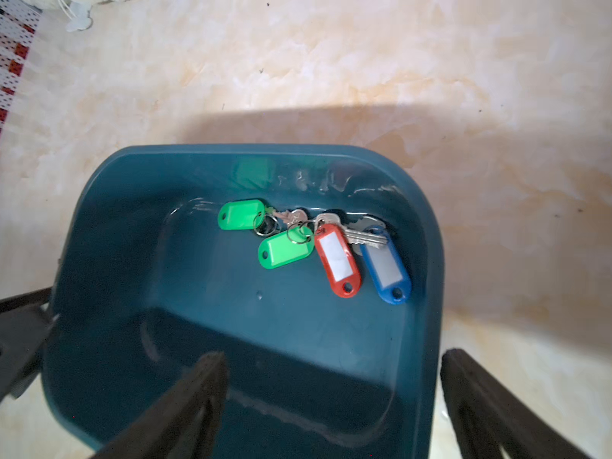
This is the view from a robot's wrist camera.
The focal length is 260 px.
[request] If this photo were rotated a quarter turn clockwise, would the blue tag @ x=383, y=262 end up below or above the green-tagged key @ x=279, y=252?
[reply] Below.
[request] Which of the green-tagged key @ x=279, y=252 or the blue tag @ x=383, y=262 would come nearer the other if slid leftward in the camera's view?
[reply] The blue tag.
